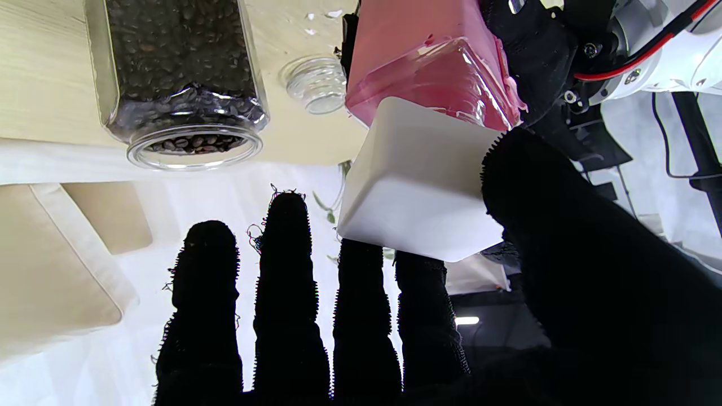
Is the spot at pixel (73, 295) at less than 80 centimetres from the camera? yes
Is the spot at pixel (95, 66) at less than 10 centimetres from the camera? no
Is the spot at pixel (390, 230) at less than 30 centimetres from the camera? yes
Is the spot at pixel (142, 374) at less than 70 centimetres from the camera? yes
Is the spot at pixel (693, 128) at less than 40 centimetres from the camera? no
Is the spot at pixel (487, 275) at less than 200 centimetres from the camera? no
